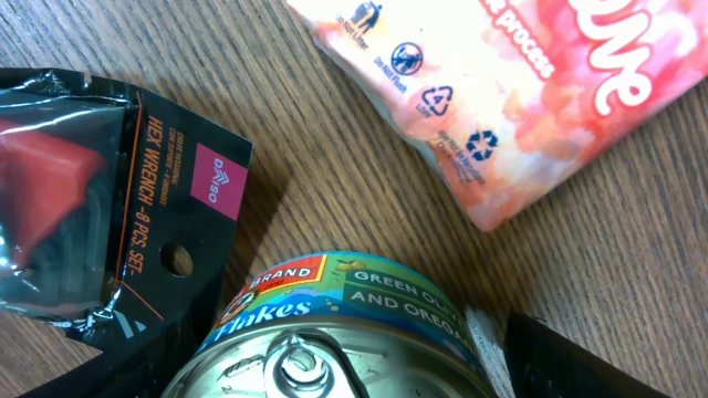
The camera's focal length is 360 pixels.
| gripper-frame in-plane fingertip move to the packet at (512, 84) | right: 2 centimetres, up: 6 centimetres |
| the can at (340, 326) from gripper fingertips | 3 centimetres |
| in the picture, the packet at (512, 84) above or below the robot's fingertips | above |
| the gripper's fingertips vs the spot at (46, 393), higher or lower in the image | higher |
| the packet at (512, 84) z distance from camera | 5 centimetres |
